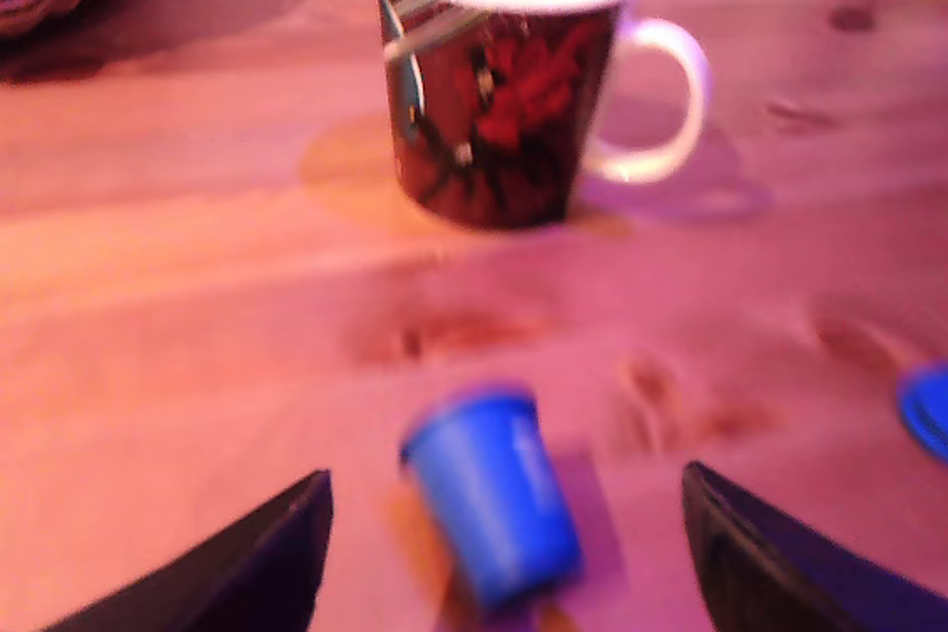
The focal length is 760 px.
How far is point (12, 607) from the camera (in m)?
0.153
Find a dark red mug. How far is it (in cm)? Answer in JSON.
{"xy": [504, 7], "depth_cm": 20.0}
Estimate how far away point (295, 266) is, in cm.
23.7
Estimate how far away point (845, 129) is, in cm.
32.8
